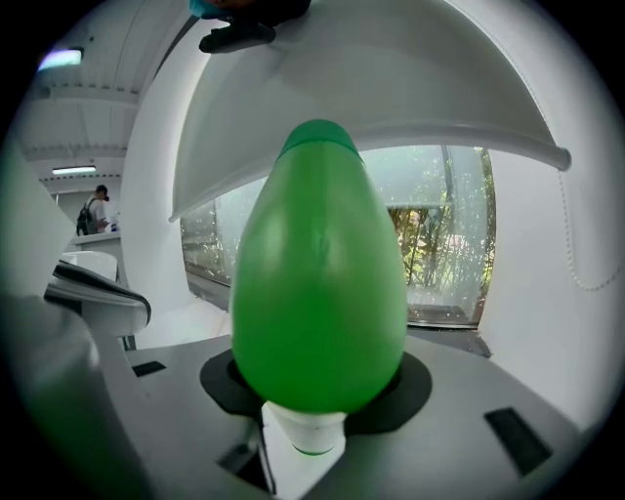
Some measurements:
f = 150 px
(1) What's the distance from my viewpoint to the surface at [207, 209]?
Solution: 26.9 inches
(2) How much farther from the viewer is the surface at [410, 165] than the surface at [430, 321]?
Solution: 2.8 inches
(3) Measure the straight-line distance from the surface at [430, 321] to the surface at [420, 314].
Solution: 1.1 inches
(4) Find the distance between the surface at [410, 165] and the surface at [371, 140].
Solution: 12.6 inches
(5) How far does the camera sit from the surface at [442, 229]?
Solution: 11.2 inches
